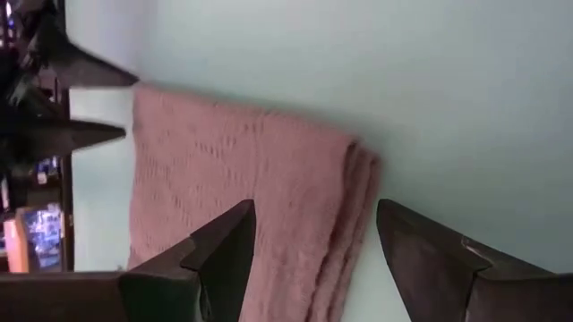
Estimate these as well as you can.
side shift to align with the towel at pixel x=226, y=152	left by 4.7 cm
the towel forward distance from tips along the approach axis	6.2 cm
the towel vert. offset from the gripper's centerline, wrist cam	up by 0.4 cm
